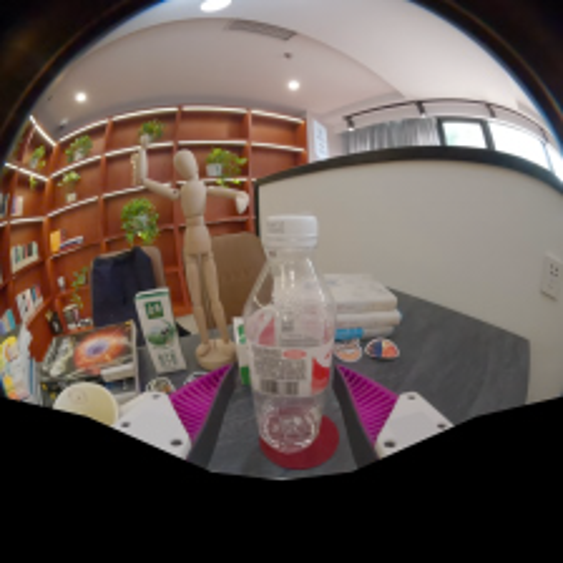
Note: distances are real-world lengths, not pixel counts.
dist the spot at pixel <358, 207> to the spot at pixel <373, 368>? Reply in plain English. The distance separating the spot at pixel <358, 207> and the spot at pixel <373, 368> is roughly 542 millimetres.
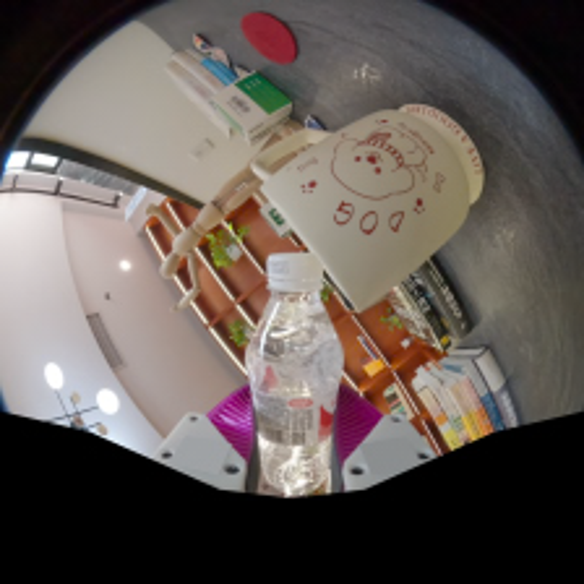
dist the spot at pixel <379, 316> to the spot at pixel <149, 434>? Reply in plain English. The distance separating the spot at pixel <379, 316> and the spot at pixel <149, 434> is roughly 2454 millimetres.
